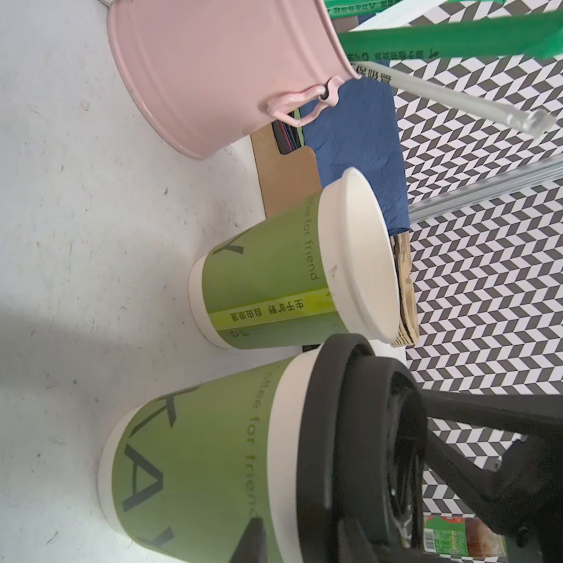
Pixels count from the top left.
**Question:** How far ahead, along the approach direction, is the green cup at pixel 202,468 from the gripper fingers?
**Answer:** 0.028 m

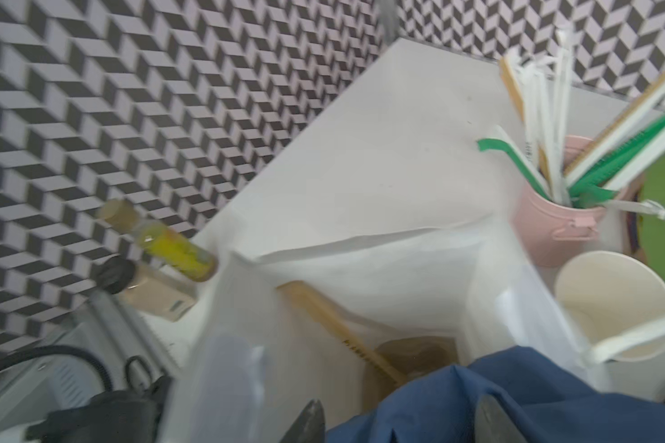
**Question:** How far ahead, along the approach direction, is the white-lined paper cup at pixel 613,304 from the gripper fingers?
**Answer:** 0.171 m

